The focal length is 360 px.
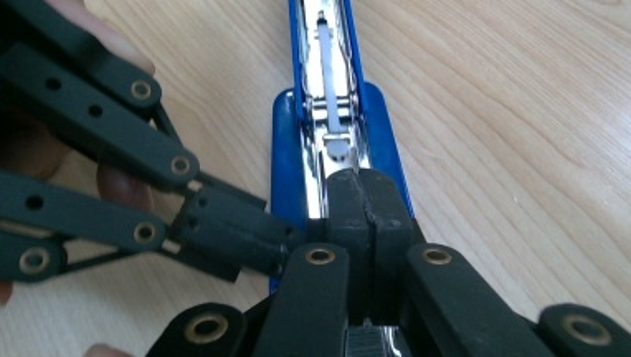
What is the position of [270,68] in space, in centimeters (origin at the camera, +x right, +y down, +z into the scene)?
(-2.2, -5.4, 17.6)

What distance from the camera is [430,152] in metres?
0.15

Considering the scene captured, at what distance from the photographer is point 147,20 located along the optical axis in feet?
0.63

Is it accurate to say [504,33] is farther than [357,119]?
Yes

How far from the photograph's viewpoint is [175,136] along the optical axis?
10.5 centimetres

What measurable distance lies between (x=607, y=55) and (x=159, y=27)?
227 millimetres

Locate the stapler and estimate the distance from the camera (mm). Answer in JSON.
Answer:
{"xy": [329, 108], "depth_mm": 127}

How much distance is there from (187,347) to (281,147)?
102mm

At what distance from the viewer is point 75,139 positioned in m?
0.10

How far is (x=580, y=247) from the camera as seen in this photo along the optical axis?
13.6 centimetres

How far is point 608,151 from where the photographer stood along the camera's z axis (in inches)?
5.95

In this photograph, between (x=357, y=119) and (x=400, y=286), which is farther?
(x=357, y=119)

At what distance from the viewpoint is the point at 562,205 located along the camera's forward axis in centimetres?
14.3

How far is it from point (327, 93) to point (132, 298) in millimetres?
107

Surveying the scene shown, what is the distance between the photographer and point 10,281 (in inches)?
3.04

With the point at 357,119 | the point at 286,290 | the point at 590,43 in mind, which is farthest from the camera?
the point at 590,43

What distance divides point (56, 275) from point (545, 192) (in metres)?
0.17

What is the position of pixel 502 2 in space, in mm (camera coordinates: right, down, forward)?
(100, -94, 187)
